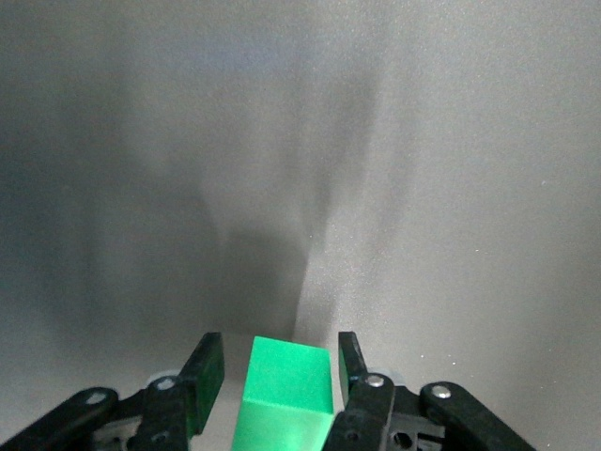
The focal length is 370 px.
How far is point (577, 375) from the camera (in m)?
0.236
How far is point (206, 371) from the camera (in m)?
0.134
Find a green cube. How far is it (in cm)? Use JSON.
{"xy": [286, 409], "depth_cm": 13.7}
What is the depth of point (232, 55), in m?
0.166
